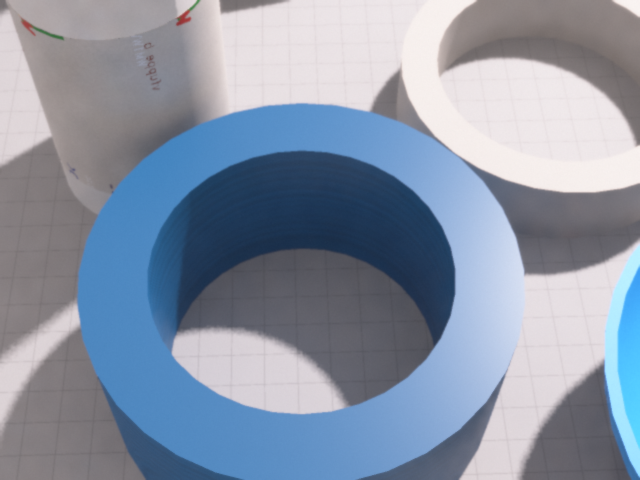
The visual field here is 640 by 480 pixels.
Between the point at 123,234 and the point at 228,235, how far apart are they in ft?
0.142

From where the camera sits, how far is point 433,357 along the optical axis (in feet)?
0.767

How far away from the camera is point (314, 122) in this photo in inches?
10.77

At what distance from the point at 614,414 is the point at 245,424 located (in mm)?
85

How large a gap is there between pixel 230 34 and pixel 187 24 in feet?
0.344

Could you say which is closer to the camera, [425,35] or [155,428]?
[155,428]

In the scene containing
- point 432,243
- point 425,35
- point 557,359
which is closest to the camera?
point 432,243

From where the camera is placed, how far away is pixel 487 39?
35.6cm

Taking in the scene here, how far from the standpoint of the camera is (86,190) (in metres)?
0.306

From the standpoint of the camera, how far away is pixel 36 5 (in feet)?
0.791

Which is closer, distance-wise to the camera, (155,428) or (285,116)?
(155,428)

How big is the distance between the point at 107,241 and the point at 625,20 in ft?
0.632

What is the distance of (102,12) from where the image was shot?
0.239 m

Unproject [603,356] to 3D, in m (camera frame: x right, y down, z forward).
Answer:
(0.081, 0.033, 0.288)

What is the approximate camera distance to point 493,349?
0.235m

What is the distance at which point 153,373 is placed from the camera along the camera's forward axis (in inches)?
9.10

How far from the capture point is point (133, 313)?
0.240 m

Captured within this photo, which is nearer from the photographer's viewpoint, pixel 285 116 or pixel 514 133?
pixel 285 116

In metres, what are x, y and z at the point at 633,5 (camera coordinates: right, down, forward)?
(0.104, -0.078, 0.334)

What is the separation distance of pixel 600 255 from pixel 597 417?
54 millimetres

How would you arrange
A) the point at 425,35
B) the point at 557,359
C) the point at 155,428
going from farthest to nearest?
the point at 425,35 > the point at 557,359 > the point at 155,428

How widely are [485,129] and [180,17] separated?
0.124 metres

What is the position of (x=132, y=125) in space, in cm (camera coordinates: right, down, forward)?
(-5.1, -3.1, 27.3)
